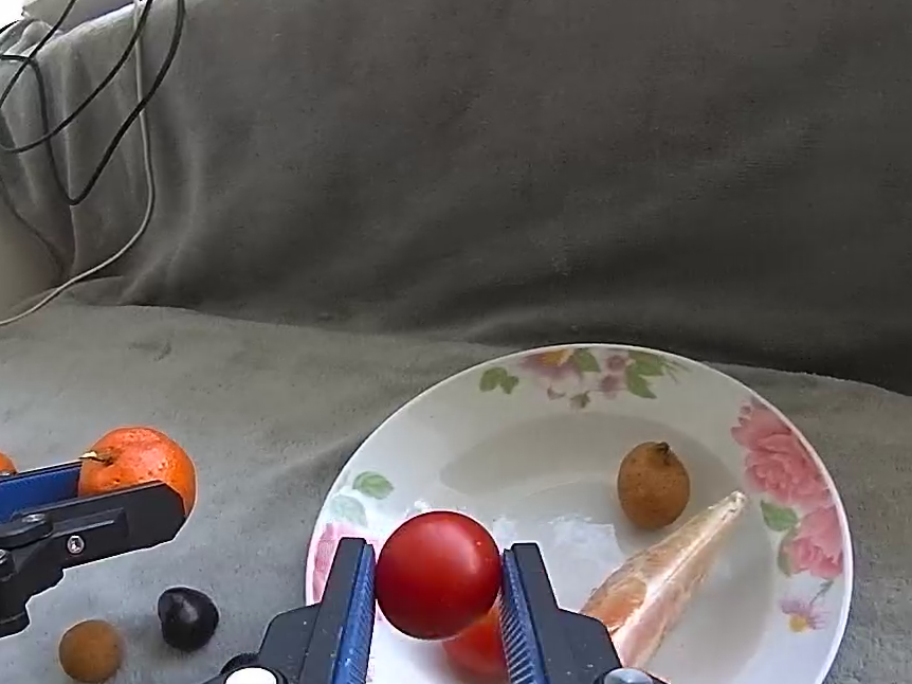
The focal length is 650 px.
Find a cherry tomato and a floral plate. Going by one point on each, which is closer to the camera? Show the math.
Cherry tomato: pixel (439, 565), depth ~ 11.5 cm
Floral plate: pixel (522, 441), depth ~ 25.3 cm
Depths: 11.5 < 25.3
Closer to the camera: cherry tomato
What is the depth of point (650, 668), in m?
0.19
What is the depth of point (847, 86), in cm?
18.7
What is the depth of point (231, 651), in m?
0.22
